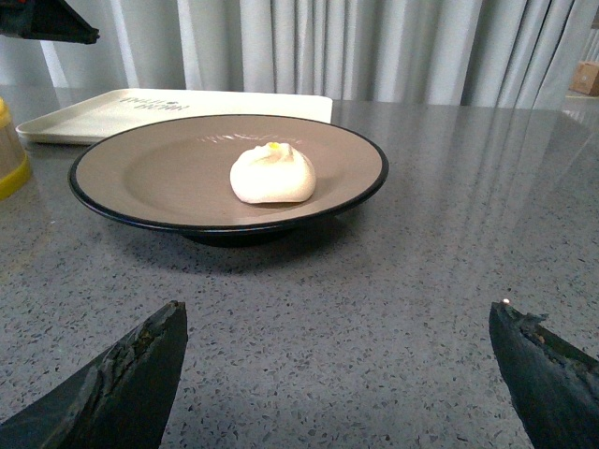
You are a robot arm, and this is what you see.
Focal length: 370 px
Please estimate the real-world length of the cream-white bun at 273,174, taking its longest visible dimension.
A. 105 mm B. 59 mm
B.
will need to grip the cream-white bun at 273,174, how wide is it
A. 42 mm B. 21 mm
A.
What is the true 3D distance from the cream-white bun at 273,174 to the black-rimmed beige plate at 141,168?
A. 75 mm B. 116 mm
B.
